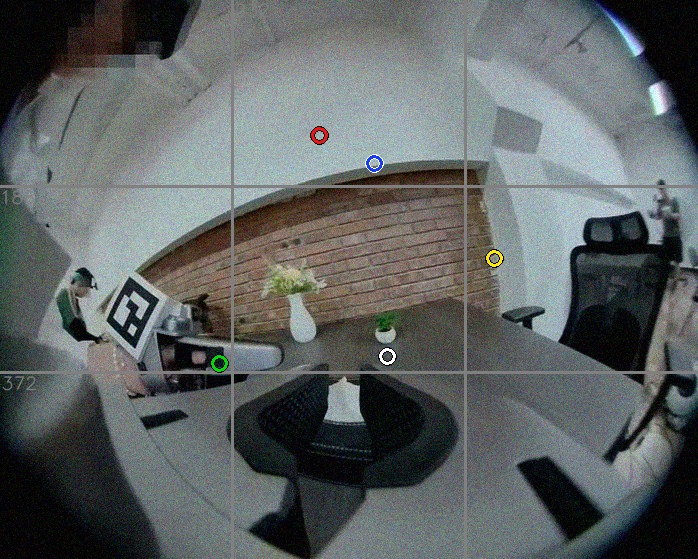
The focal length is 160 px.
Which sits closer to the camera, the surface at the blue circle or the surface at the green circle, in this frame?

The surface at the green circle.

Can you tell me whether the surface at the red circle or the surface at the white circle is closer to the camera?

The surface at the white circle.

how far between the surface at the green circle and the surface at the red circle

0.910 m.

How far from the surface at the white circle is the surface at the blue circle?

0.754 m.

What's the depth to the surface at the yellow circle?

0.740 m.

